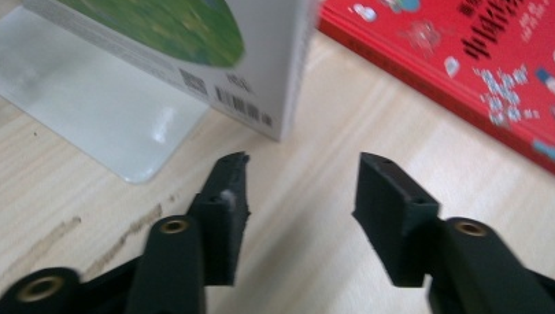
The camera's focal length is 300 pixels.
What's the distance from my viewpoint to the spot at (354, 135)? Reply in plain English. The depth at the spot at (354, 135) is 16.0 cm.
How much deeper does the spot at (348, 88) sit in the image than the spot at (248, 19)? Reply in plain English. The distance from the camera to the spot at (348, 88) minus the distance to the spot at (248, 19) comes out to 8.2 cm.
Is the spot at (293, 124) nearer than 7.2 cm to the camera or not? no
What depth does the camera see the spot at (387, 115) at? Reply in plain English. The camera sees the spot at (387, 115) at a depth of 16.6 cm.
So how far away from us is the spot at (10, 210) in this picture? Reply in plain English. The photo places the spot at (10, 210) at a depth of 13.7 cm.
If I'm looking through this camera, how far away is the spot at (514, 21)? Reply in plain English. The camera is separated from the spot at (514, 21) by 18.4 cm.
